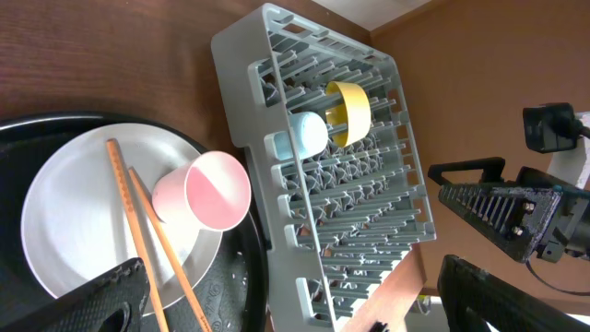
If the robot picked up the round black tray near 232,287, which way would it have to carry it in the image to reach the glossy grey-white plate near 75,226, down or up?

up

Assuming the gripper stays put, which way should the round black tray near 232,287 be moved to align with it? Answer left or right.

right

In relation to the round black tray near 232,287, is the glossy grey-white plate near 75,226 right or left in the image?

left

